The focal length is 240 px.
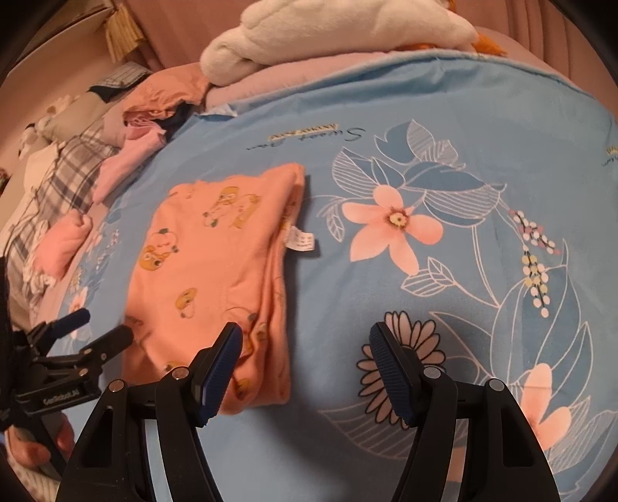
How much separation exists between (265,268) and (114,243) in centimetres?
37.8

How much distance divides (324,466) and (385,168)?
259mm

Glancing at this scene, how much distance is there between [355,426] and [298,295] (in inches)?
3.95

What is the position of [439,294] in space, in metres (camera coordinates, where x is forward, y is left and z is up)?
(0.144, -0.089, -0.020)

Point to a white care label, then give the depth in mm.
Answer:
(301, 241), 183 mm

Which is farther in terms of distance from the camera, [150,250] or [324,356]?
[150,250]

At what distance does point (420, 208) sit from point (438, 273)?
6.4cm

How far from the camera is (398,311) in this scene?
0.147m

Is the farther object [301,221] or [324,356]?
[301,221]

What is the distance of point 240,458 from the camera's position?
0.383 feet

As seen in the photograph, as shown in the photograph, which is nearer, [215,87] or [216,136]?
[216,136]

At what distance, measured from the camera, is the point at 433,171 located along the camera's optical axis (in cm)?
20.3

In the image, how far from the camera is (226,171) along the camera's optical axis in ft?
1.023

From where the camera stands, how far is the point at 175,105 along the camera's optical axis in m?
0.435

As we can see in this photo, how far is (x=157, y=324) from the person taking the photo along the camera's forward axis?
0.568 feet

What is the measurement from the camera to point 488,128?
20.6 cm

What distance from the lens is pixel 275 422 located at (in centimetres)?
12.9

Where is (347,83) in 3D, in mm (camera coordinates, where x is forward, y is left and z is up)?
(297, -63, 290)
